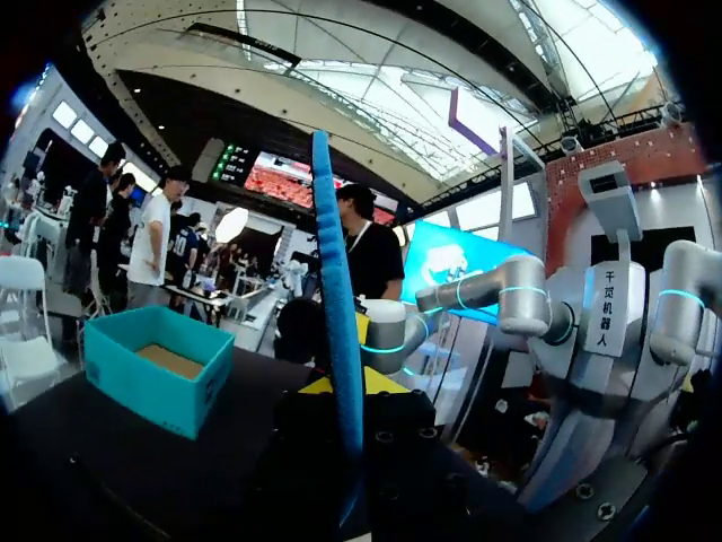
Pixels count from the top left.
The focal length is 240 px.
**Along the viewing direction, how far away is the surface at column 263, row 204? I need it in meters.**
6.3

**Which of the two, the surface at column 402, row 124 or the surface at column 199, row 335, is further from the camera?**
surface at column 402, row 124

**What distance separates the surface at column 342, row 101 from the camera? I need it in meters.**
4.5

